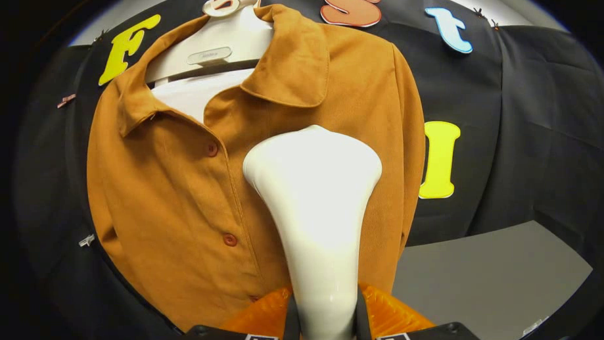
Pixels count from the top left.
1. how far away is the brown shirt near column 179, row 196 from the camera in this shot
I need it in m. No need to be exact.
0.18 m
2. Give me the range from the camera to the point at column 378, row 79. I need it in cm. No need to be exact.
17 cm
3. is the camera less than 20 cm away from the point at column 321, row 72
Yes
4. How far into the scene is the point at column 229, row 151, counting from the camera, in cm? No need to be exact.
17 cm
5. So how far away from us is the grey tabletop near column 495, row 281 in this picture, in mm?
190 mm
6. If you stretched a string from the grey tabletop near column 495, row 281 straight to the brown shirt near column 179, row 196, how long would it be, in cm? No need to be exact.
46 cm
